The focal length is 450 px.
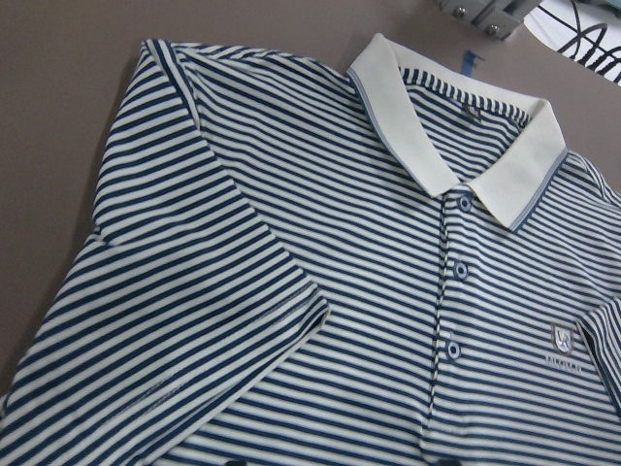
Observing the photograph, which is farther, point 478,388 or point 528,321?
point 528,321

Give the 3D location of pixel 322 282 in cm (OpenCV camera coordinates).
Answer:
(0.7, 2.7, 26.1)

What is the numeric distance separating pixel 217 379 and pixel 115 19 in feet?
0.666

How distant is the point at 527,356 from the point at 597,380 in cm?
6.7

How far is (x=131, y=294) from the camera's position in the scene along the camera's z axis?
0.213 metres

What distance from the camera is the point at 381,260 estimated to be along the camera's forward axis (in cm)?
28.3

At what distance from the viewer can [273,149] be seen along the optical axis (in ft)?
0.899

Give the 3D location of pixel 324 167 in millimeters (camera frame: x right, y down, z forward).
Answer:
(9, -43, 286)

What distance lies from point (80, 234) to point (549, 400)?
302mm

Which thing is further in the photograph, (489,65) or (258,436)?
(489,65)

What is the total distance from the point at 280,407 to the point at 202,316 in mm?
61

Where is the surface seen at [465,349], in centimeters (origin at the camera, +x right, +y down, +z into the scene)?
(9.6, 7.1, 28.2)

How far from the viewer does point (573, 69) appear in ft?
1.333

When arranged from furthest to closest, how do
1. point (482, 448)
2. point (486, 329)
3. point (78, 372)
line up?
point (486, 329), point (482, 448), point (78, 372)

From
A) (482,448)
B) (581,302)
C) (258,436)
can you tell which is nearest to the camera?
(258,436)

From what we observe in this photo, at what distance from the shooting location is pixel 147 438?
19.8cm

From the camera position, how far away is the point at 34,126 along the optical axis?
220 mm

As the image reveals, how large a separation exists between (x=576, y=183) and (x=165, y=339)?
34.0cm

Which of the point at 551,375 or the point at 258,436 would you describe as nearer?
the point at 258,436

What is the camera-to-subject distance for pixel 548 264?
337 millimetres

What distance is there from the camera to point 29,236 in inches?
8.16

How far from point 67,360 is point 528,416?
26.8cm

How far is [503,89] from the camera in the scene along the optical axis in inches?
14.11
